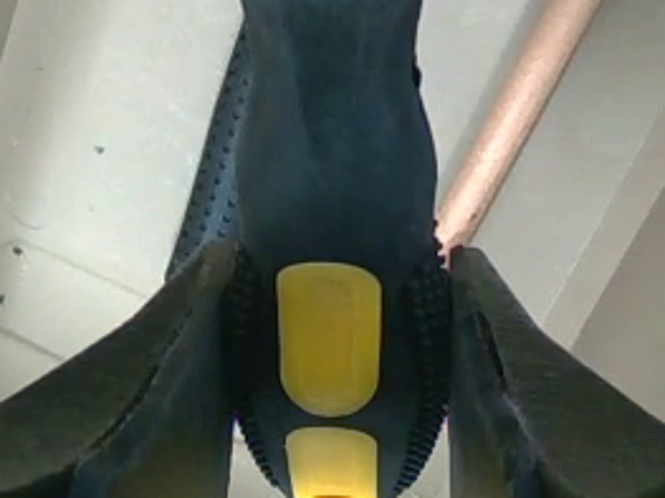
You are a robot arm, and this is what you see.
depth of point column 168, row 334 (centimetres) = 10.9
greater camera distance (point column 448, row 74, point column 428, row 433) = point column 448, row 74
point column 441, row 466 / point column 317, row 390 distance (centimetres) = 21.4
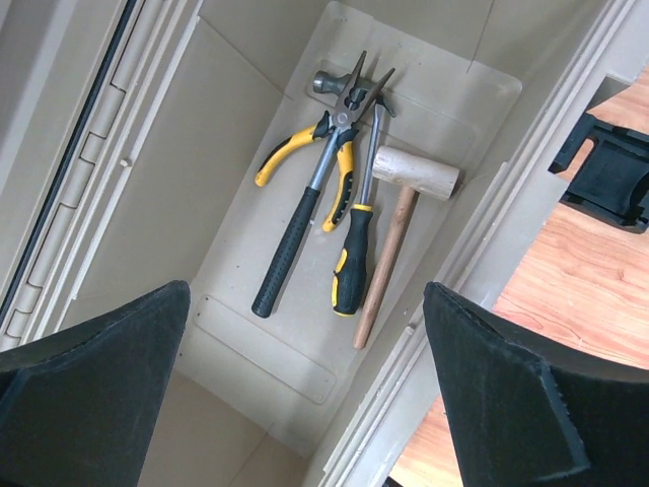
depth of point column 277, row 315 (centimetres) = 39.9
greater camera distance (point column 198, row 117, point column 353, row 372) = point column 353, row 372
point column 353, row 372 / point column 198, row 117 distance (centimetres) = 26.9
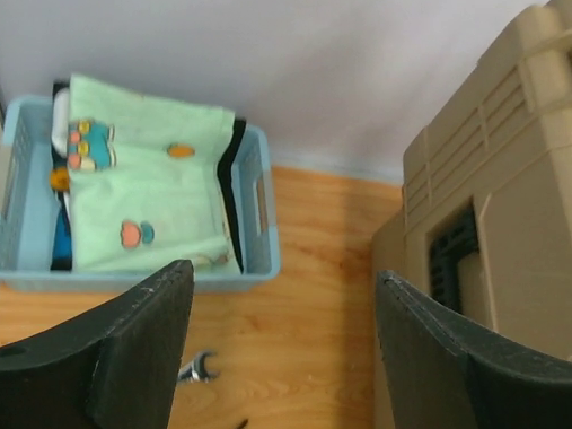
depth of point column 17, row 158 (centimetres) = 47.2
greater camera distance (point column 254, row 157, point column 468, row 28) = point column 254, row 157
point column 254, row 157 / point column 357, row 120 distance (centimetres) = 16.2
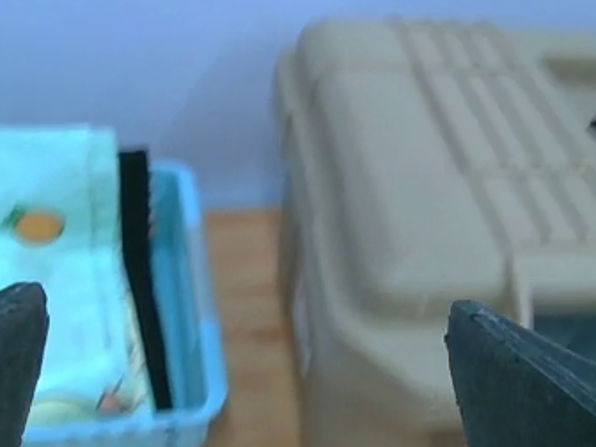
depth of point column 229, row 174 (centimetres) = 60.1
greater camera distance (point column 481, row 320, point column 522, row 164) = point column 522, row 164
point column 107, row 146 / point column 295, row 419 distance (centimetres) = 22.0
